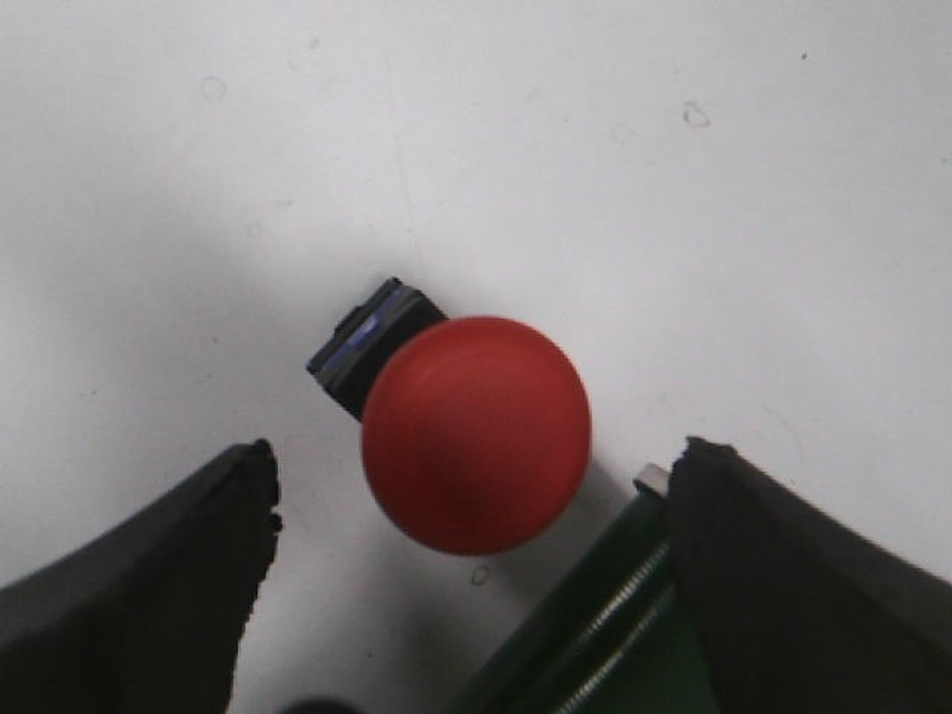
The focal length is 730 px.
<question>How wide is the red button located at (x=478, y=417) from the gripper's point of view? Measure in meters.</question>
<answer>Close to 0.038 meters.</answer>
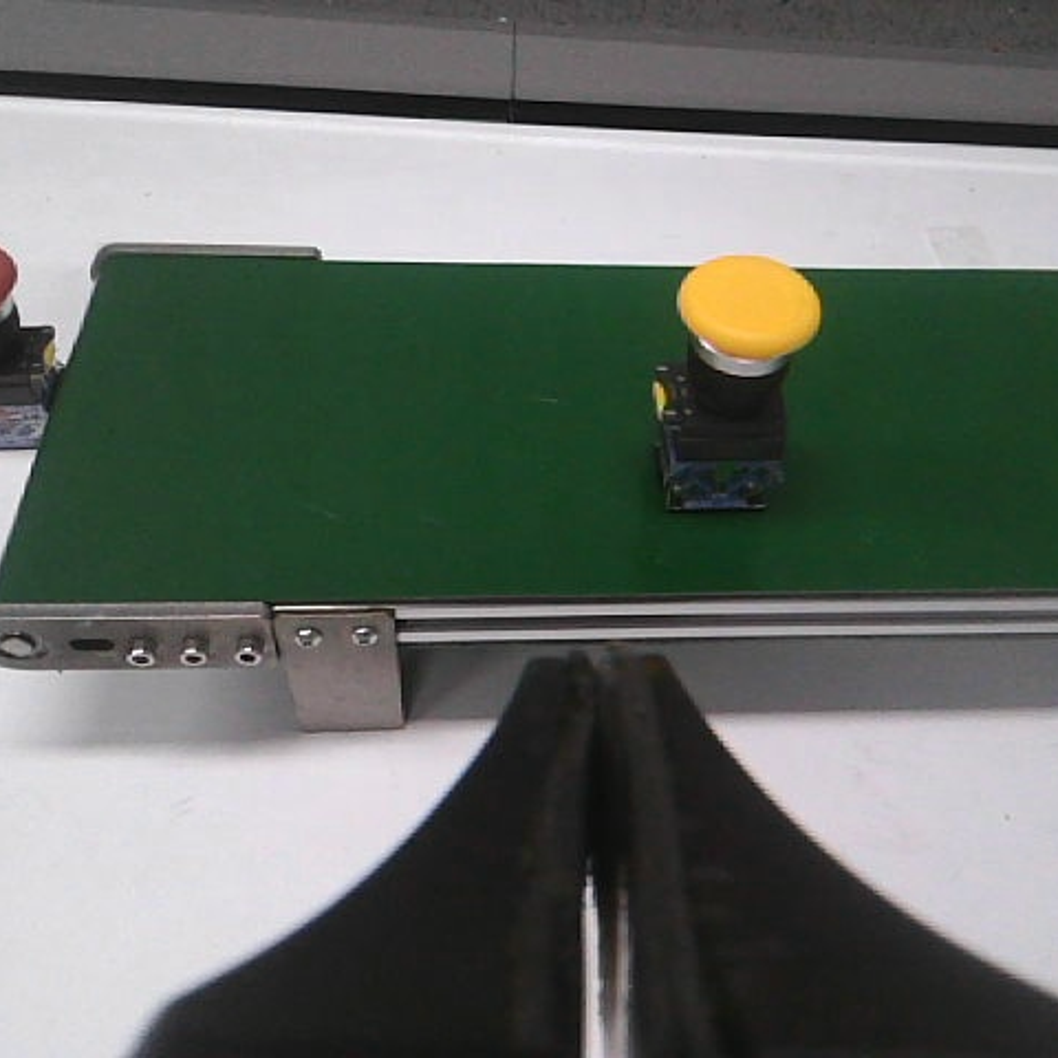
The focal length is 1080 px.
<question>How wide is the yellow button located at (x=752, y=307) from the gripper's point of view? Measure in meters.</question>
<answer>Close to 0.038 meters.</answer>
